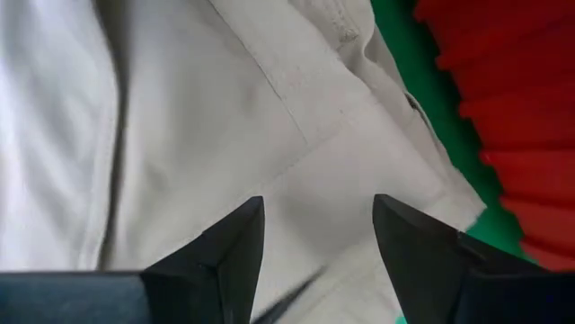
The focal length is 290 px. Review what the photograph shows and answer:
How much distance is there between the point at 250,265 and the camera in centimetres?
8.4

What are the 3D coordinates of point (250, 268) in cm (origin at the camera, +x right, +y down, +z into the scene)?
(-1.1, 3.1, 8.4)

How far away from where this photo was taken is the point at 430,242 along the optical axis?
0.07 m

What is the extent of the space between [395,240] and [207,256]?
55 mm

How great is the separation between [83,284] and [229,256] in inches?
1.30

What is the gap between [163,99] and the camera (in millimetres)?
153

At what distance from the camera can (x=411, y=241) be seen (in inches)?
3.05

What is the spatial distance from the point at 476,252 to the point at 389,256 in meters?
0.03

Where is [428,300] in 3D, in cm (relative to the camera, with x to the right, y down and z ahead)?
(3.5, 3.4, 7.1)

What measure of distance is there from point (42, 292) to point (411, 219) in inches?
3.07

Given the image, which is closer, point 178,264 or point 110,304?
point 110,304

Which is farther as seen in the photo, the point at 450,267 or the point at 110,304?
the point at 450,267

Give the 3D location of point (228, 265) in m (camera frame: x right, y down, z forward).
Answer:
(-0.013, 0.023, 0.064)

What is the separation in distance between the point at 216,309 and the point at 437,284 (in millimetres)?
50

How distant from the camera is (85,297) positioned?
0.112ft

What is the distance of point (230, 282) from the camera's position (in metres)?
0.07

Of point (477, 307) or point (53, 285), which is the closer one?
point (53, 285)

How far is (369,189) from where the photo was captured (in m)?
0.15

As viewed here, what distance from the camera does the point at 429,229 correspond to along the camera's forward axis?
74 millimetres

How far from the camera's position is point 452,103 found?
7.51 inches

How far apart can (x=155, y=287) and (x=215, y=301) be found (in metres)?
0.02
